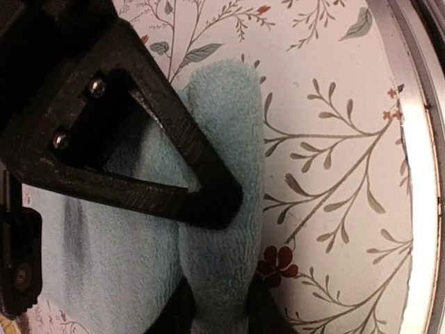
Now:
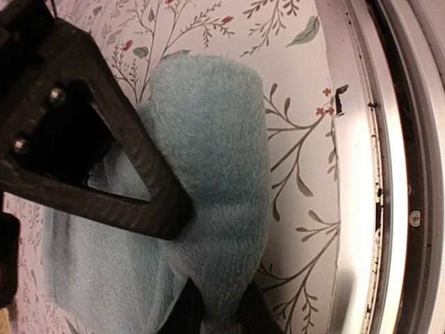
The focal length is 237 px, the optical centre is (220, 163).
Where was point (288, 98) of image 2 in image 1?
[351, 100]
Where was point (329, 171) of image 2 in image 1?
[402, 184]
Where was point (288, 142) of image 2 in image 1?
[356, 152]
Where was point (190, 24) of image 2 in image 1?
[219, 15]
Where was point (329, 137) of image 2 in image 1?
[400, 145]
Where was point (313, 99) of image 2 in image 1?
[378, 102]
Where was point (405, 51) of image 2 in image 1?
out of view
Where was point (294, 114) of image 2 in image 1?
[359, 118]
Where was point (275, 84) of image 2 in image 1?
[333, 83]
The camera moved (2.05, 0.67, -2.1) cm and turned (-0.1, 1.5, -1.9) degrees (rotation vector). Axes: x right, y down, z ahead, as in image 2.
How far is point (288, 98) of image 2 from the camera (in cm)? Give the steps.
In image 1: (351, 100)
Lens distortion: too large to triangulate
Depth: about 11.0 cm
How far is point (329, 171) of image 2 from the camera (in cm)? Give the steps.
In image 1: (402, 184)
Lens distortion: too large to triangulate
Depth: about 9.6 cm
